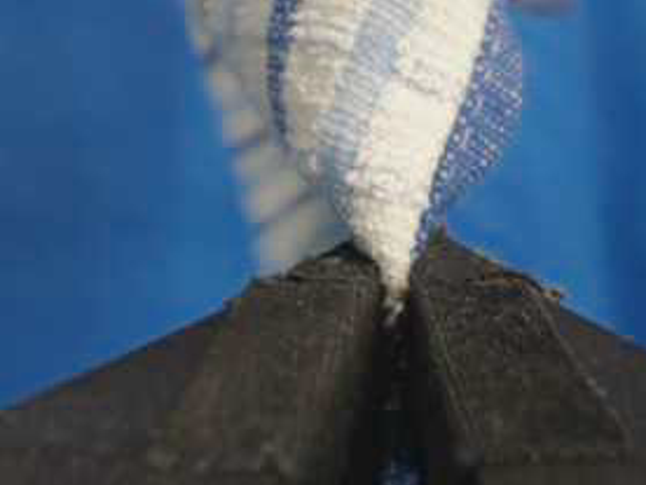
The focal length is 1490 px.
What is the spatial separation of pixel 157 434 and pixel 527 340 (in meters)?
0.034

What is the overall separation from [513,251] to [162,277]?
0.092 metres

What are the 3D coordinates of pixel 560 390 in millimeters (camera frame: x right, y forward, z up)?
(17, 106, -11)

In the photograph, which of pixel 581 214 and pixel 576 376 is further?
pixel 581 214

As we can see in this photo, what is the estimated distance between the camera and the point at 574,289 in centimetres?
39.1

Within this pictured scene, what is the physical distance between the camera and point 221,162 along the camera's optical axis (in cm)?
39.2

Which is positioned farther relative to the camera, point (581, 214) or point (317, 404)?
point (581, 214)

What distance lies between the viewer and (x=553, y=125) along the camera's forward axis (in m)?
0.405

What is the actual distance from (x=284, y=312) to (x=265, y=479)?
0.032 metres

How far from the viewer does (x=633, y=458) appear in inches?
3.66

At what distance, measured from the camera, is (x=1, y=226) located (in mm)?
384

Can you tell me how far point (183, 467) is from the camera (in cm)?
9.4

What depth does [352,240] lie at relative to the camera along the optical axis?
0.149 meters

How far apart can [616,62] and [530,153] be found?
3.7 cm

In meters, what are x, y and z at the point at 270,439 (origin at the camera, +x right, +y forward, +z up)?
(-0.003, 0.097, -0.013)

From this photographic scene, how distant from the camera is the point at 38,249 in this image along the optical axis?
0.383 metres

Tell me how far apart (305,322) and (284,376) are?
0.043 ft

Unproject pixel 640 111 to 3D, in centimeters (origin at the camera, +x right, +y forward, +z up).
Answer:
(8.7, 40.6, 3.6)

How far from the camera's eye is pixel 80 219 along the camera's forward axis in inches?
15.16
